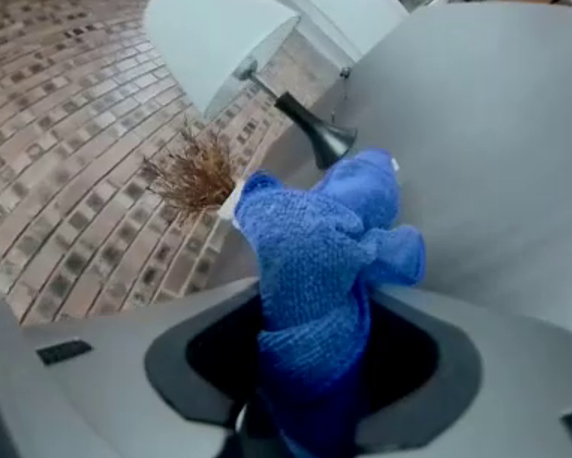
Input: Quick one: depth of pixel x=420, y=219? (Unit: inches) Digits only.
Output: 6.7
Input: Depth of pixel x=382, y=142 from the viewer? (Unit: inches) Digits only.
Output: 10.5
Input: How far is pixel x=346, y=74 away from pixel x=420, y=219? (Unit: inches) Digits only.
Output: 24.9
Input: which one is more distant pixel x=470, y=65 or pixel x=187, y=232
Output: pixel x=187, y=232
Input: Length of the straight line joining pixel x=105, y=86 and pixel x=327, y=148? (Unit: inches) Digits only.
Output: 35.4
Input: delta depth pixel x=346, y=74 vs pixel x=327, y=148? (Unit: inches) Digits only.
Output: 9.0
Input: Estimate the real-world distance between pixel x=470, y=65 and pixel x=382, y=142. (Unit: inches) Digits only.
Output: 6.1
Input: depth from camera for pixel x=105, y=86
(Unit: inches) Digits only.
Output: 24.7
